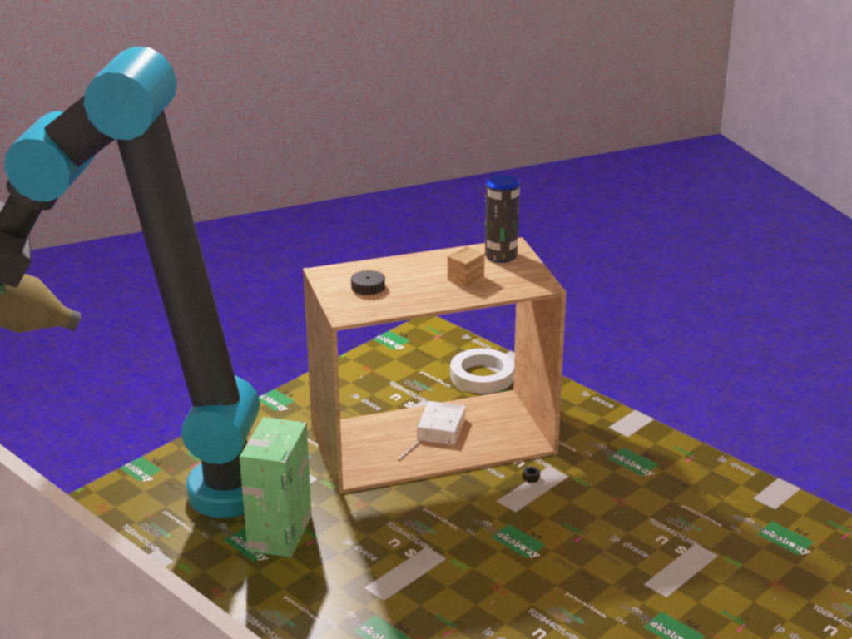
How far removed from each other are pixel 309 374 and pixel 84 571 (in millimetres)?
712

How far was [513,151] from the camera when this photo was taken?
16.996 feet

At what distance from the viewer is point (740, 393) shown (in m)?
3.876

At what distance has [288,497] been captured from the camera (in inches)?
80.24

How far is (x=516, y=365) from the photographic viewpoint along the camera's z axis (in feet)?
7.997

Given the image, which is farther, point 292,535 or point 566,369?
point 566,369

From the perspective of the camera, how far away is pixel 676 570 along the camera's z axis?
6.766 feet

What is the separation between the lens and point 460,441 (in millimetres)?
2338

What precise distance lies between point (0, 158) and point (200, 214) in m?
0.691

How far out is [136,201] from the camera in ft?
6.421

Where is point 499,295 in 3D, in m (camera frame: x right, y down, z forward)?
(0.112, -0.036, 2.157)

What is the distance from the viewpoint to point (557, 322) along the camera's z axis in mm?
2207

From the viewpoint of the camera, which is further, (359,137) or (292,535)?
(359,137)

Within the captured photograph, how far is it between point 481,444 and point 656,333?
193.4cm

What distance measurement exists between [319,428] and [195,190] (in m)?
2.611

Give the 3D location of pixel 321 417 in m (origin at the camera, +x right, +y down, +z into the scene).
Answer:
(-0.168, 0.157, 2.275)

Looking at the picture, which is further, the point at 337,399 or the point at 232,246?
the point at 232,246
